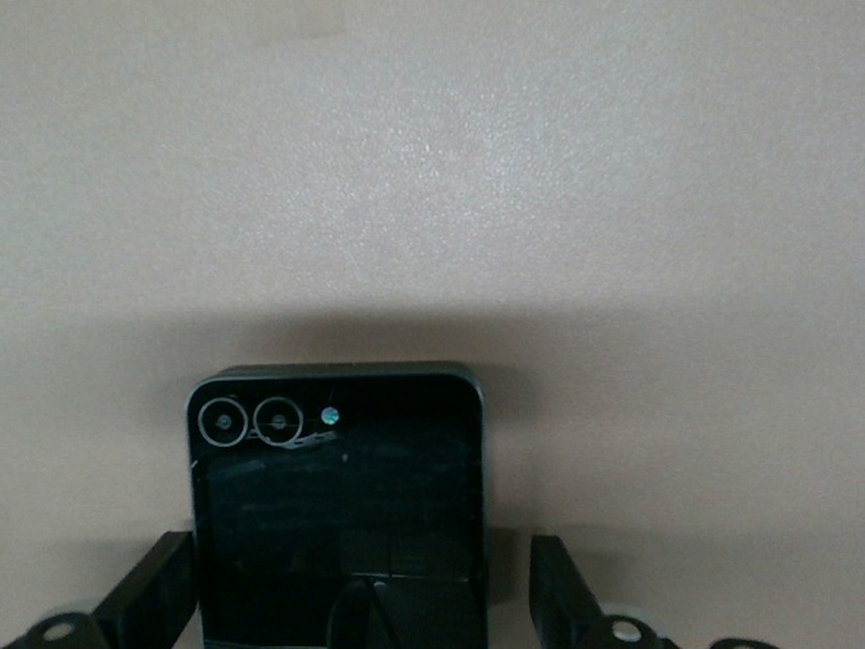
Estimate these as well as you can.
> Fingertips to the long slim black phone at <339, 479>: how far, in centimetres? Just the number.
4.5
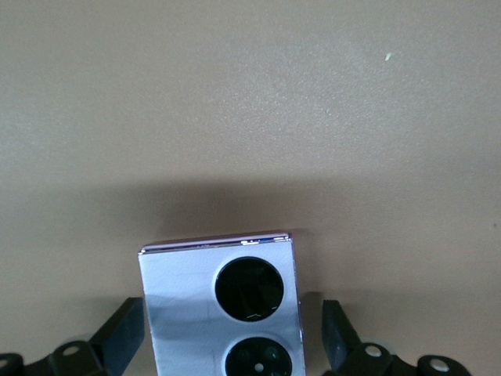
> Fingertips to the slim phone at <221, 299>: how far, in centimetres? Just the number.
2.6
